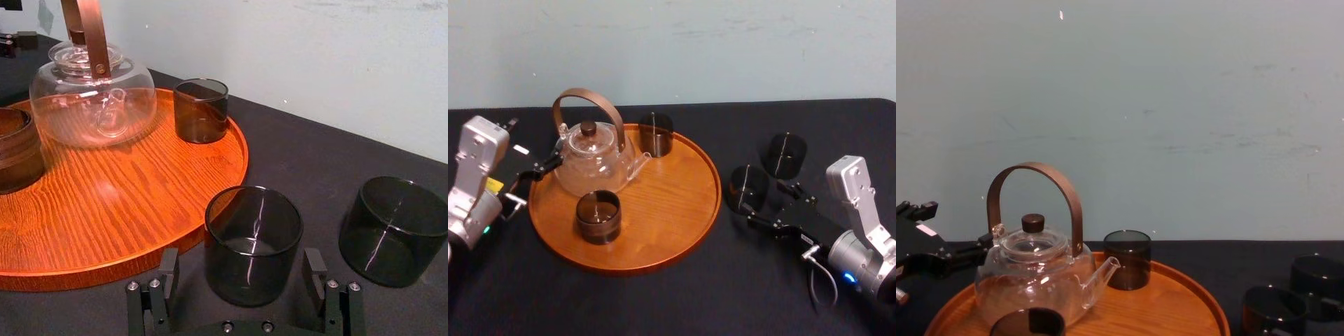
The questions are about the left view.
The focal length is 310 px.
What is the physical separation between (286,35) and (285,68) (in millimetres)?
46

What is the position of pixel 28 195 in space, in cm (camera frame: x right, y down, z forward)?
(-18.3, 2.6, 29.1)

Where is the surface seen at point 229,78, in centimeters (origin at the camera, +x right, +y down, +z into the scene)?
(0.9, -15.2, 51.8)

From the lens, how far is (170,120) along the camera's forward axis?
42.3 centimetres

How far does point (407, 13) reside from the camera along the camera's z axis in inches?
13.41

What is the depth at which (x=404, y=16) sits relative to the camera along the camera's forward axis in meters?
0.343

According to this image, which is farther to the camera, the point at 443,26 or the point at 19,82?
the point at 19,82

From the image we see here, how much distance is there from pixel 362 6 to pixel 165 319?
1.294 ft

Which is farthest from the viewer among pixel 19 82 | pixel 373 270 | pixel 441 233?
pixel 19 82

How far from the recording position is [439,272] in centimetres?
24.2

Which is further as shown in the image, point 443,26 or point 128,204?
point 443,26

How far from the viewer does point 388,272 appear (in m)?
0.220

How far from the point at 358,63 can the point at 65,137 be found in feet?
1.201

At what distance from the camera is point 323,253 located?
0.834ft

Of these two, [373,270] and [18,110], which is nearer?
[373,270]

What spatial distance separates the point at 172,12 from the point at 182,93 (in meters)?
0.225

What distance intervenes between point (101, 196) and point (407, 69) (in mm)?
376

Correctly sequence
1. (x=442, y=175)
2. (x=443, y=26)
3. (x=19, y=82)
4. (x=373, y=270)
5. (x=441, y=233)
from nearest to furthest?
(x=441, y=233) < (x=373, y=270) < (x=443, y=26) < (x=442, y=175) < (x=19, y=82)

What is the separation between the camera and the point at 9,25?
85.1cm

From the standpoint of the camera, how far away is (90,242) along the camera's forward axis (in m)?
0.250

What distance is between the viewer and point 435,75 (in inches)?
13.83

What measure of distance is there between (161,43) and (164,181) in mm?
354

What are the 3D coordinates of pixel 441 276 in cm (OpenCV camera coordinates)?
(17.3, 8.6, 24.0)
